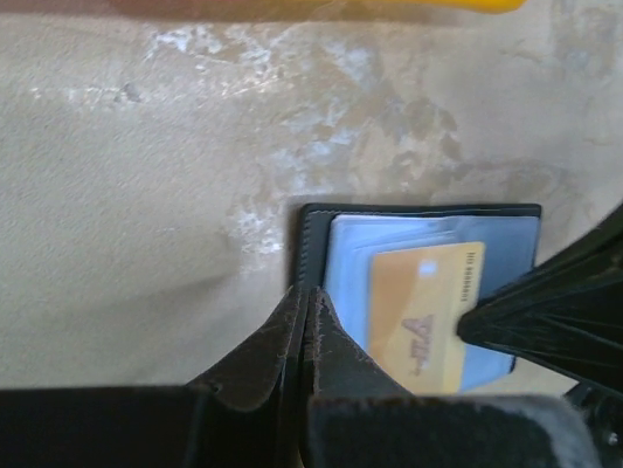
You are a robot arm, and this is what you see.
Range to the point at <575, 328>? ~0.182 m
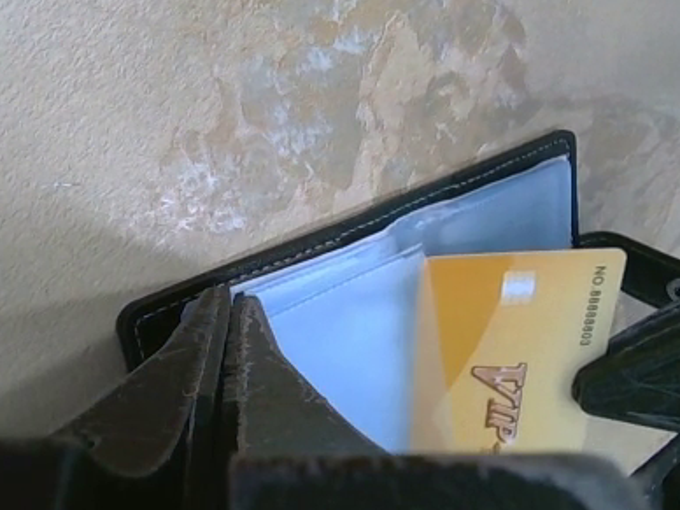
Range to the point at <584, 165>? ~0.241 m
